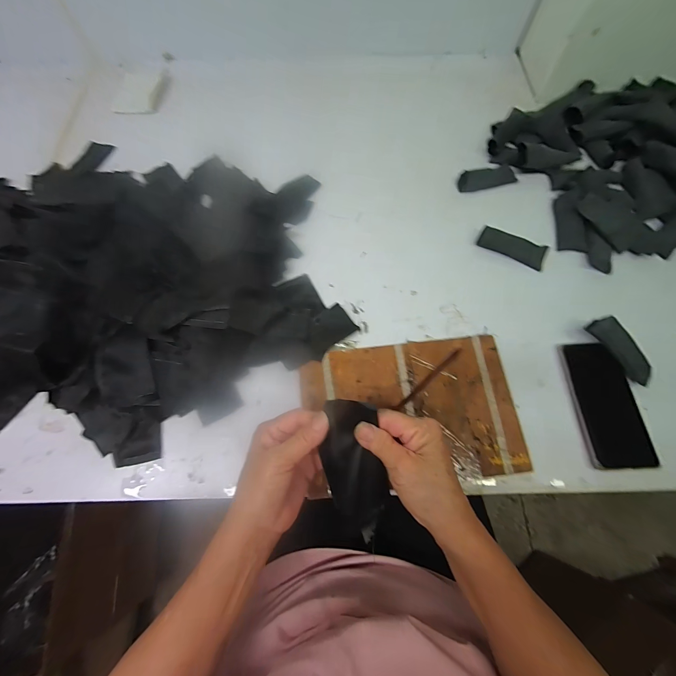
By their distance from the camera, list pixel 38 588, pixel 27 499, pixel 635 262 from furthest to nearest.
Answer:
pixel 38 588, pixel 635 262, pixel 27 499

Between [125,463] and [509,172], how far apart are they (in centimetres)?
74.0

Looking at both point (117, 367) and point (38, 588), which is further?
point (38, 588)

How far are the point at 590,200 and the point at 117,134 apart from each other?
0.848 m

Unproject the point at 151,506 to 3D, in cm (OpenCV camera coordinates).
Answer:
(-47.9, 43.3, 76.0)

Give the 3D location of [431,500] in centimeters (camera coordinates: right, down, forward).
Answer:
(7.0, 12.1, 22.1)

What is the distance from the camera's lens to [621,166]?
517mm

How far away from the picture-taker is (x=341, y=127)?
56.8cm

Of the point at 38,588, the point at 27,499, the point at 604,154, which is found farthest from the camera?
the point at 38,588

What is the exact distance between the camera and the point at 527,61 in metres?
0.625

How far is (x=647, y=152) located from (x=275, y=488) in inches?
29.53

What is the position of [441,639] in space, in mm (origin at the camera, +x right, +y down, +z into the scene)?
(85, 246, 242)

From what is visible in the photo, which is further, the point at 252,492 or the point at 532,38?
the point at 532,38

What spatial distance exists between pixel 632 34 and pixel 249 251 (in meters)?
0.748

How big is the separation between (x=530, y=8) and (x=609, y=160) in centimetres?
37.6

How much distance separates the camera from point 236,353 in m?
0.387

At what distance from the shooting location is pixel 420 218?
51.0cm

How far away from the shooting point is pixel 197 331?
0.377 m

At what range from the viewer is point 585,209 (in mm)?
458

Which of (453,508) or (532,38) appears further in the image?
(532,38)

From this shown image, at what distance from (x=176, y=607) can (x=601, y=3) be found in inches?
38.21

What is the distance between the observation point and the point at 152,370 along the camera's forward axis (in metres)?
0.367

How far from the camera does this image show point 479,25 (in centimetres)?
63.2
